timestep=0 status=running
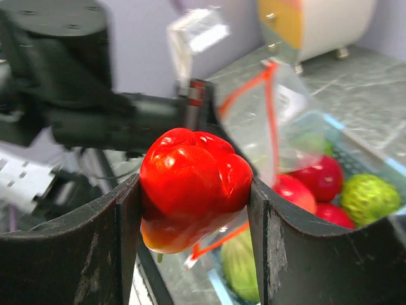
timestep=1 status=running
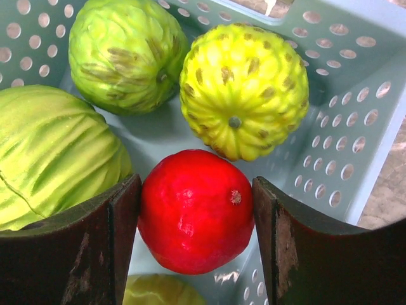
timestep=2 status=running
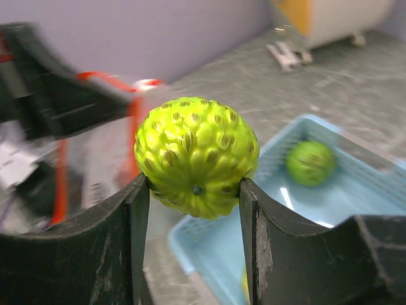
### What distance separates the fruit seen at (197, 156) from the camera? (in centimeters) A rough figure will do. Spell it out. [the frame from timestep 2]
Twelve centimetres

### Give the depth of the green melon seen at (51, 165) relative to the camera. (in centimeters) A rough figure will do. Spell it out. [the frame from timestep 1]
Eleven centimetres

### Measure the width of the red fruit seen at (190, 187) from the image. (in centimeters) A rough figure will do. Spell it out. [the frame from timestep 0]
Six centimetres

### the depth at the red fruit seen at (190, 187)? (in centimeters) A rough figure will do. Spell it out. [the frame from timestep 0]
Twelve centimetres

